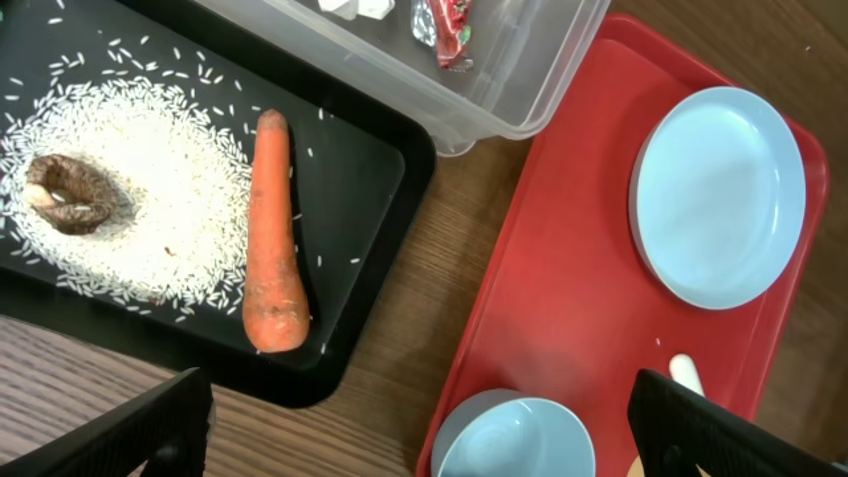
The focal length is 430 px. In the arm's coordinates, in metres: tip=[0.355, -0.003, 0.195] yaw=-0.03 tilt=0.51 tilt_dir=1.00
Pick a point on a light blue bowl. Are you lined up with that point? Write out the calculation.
Light blue bowl: at (510, 435)
Where the gripper would land: (340, 281)
Gap right in the image ≈ 0.129 m
Gap up in the image ≈ -0.122 m
Image right, in the arm's axes = (cos(yaw), sin(yaw)) = (cos(-0.03), sin(-0.03)) = (1.000, -0.030)
Image up, in the arm's axes = (-sin(yaw), cos(yaw)) = (0.030, 1.000)
Move = gap right × image right + gap up × image up = 0.129 × (1.000, -0.030) + (-0.122) × (0.030, 1.000) = (0.125, -0.126) m
Target = tip + move = (0.355, -0.003) + (0.125, -0.126) = (0.480, -0.129) m
Distance to move = √(0.125² + (-0.126)²) = 0.177 m
Lined up (within 0.02 m)? 0.177 ≥ 0.02, so no
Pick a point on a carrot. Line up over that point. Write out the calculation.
Carrot: at (274, 316)
Where the gripper would land: (340, 281)
Gap right in the image ≈ -0.041 m
Gap up in the image ≈ -0.014 m
Image right, in the arm's axes = (cos(yaw), sin(yaw)) = (cos(-0.03), sin(-0.03)) = (1.000, -0.030)
Image up, in the arm's axes = (-sin(yaw), cos(yaw)) = (0.030, 1.000)
Move = gap right × image right + gap up × image up = -0.041 × (1.000, -0.030) + (-0.014) × (0.030, 1.000) = (-0.041, -0.013) m
Target = tip + move = (0.355, -0.003) + (-0.041, -0.013) = (0.314, -0.016) m
Distance to move = √((-0.041)² + (-0.013)²) = 0.043 m
Lined up already (within 0.02 m)? 0.043 ≥ 0.02, so no
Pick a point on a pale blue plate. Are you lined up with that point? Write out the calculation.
Pale blue plate: at (717, 184)
Where the gripper would land: (340, 281)
Gap right in the image ≈ 0.327 m
Gap up in the image ≈ 0.077 m
Image right, in the arm's axes = (cos(yaw), sin(yaw)) = (cos(-0.03), sin(-0.03)) = (1.000, -0.030)
Image up, in the arm's axes = (-sin(yaw), cos(yaw)) = (0.030, 1.000)
Move = gap right × image right + gap up × image up = 0.327 × (1.000, -0.030) + 0.077 × (0.030, 1.000) = (0.329, 0.067) m
Target = tip + move = (0.355, -0.003) + (0.329, 0.067) = (0.684, 0.064) m
Distance to move = √(0.329² + 0.067²) = 0.336 m
Lined up (within 0.02 m)? 0.336 ≥ 0.02, so no
